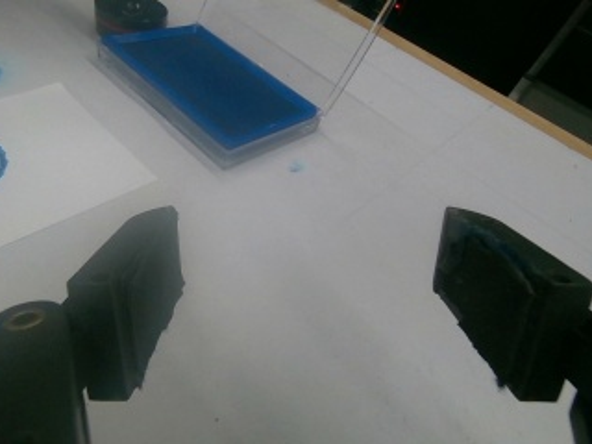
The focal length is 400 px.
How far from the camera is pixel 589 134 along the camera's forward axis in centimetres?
145.8

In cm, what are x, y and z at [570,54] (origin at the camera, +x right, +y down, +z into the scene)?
(91.6, -56.0, 137.9)

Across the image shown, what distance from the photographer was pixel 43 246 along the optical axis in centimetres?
16.5

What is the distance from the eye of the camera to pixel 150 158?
0.724 feet

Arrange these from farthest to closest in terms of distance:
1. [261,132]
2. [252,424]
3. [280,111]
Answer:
1. [280,111]
2. [261,132]
3. [252,424]

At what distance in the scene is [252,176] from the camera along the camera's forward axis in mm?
233

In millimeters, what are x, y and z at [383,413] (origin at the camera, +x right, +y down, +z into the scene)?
(34, 75, 160)

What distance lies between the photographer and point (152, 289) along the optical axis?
0.079 meters

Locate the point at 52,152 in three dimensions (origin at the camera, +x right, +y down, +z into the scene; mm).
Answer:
(-127, -36, 202)

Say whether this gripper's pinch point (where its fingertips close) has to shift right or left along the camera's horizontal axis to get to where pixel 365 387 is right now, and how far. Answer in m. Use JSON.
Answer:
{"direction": "right", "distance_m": 0.025}

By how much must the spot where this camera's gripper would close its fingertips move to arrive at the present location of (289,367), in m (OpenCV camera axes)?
(-0.006, 0.052, 0.049)

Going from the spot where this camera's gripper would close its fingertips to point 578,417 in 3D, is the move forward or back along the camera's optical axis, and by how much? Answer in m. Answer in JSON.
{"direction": "back", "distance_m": 0.045}

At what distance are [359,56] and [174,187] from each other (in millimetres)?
150

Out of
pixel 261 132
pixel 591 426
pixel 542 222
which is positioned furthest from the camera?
pixel 542 222

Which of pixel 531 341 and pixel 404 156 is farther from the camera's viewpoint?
pixel 404 156

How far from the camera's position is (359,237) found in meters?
0.224

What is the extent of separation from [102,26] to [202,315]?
0.241 m

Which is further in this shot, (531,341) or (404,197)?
(404,197)

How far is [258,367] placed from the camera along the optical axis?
0.157 metres

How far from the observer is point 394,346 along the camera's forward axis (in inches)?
7.17

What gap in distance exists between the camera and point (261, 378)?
0.155 m

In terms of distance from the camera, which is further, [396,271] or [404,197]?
[404,197]

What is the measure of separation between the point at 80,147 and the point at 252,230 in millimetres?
104

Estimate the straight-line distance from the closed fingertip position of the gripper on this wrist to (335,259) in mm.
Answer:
97

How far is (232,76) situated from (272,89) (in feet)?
0.097

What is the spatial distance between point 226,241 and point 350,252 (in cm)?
6.6

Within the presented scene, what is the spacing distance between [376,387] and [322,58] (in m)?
0.304
